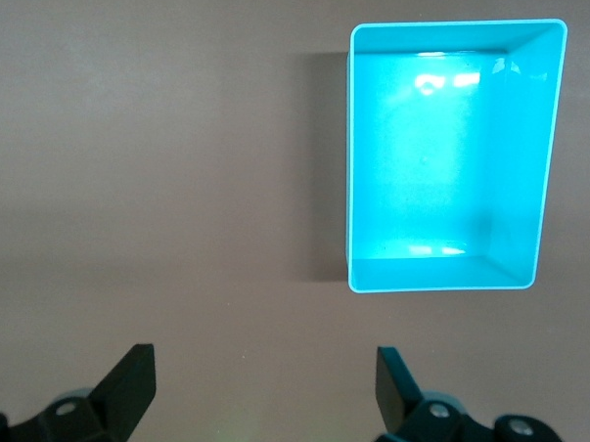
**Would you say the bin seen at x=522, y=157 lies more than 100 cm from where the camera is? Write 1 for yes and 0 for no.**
0

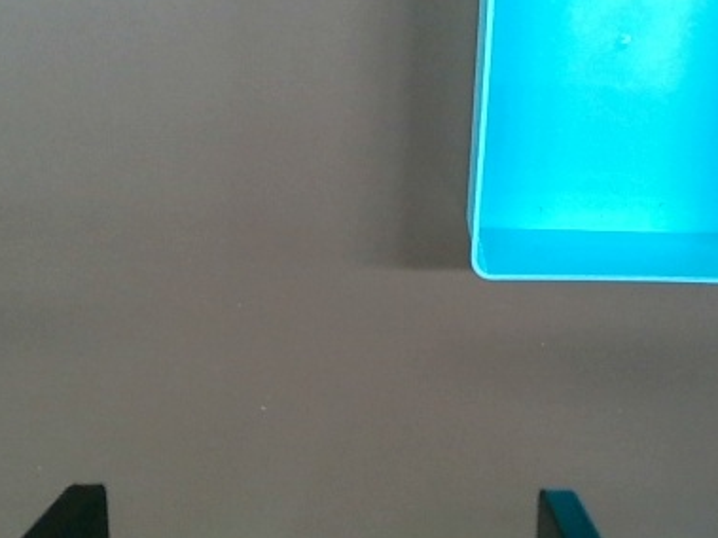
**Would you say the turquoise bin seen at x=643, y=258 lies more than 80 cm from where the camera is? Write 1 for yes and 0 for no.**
0

